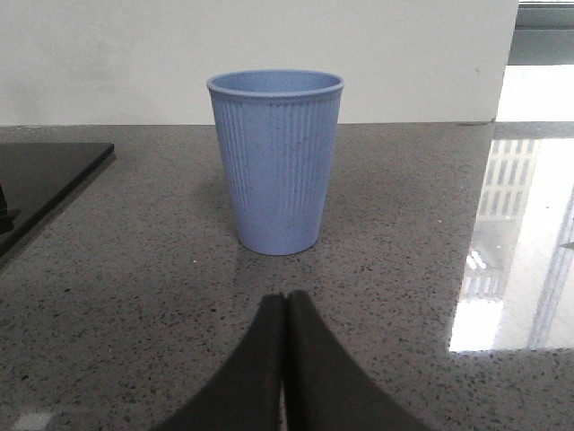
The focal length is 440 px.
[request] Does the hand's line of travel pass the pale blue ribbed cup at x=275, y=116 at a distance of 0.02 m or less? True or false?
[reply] false
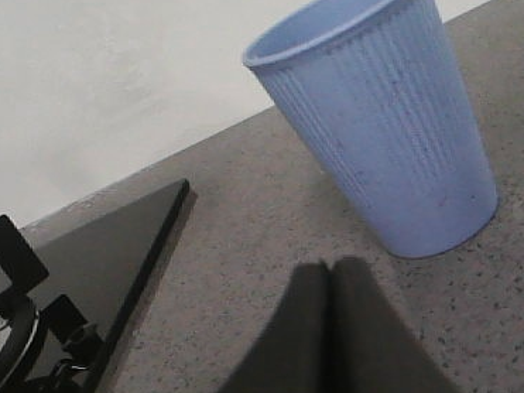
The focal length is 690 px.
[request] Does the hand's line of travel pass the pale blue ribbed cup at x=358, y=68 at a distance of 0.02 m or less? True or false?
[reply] true
